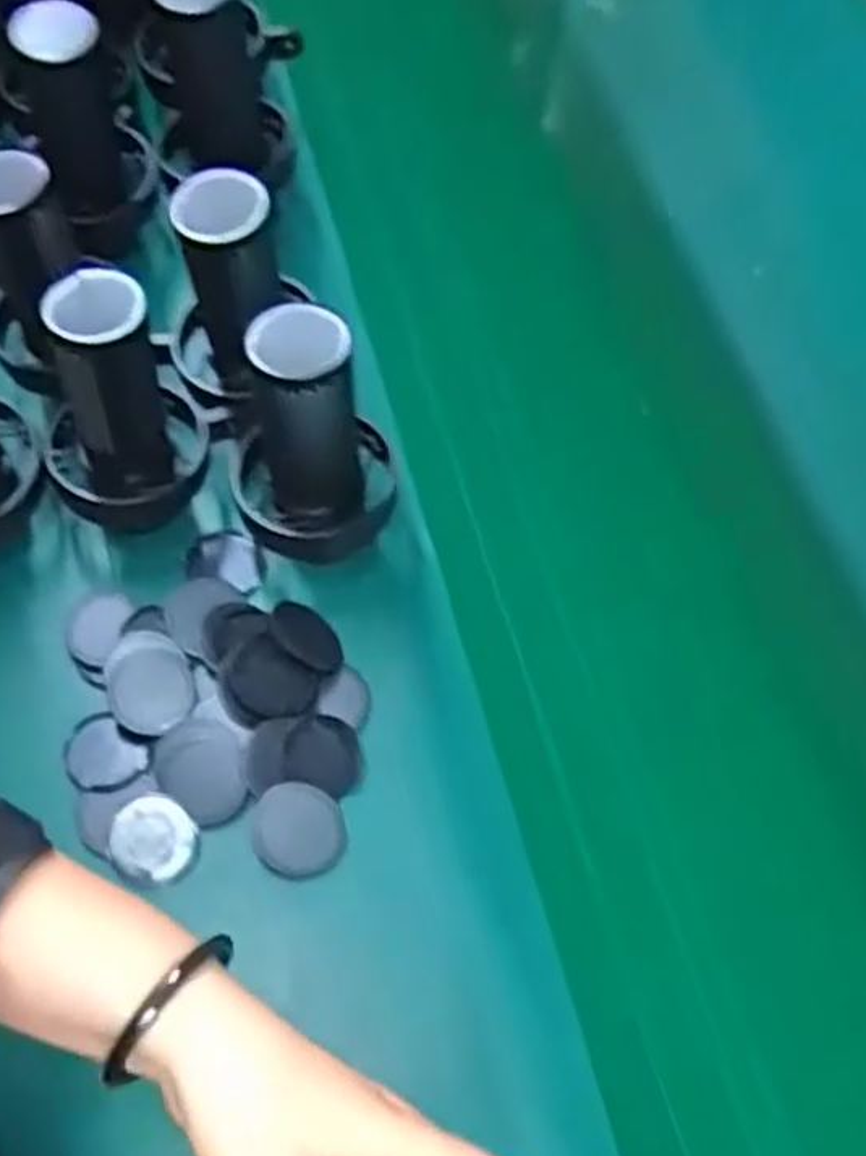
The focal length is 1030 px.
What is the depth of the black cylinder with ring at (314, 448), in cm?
59.0
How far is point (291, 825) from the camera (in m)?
0.581
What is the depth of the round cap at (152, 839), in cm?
58.7
